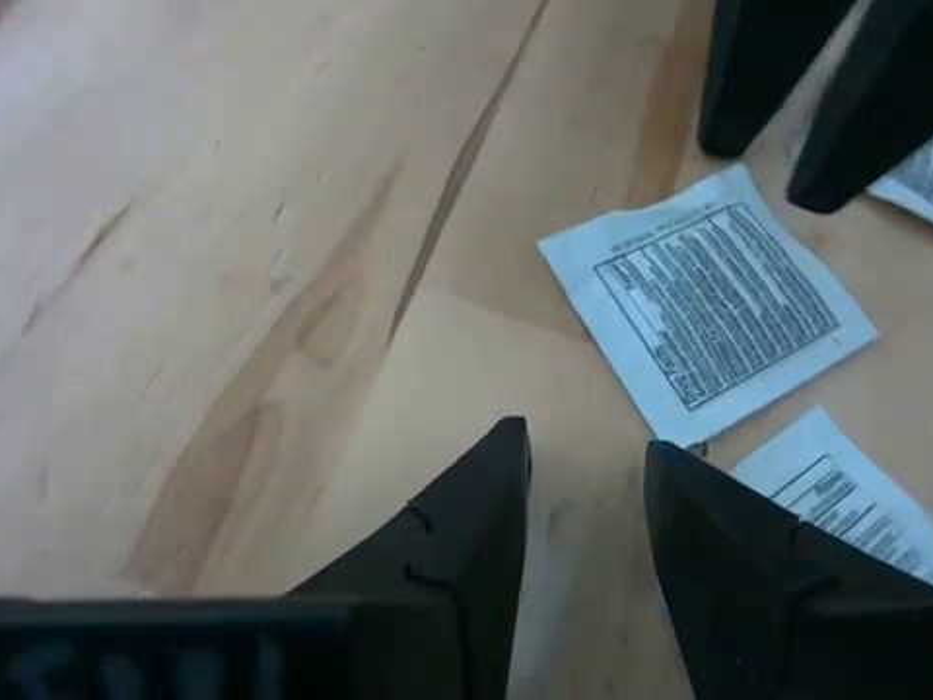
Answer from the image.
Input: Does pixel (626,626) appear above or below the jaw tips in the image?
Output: below
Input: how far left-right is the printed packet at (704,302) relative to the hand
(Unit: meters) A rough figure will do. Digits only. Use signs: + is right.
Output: 0.03
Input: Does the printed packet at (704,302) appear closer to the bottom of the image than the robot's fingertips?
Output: no
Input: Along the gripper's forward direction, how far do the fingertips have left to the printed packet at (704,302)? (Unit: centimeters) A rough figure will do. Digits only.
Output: 3
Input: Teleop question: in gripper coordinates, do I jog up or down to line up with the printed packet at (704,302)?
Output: up
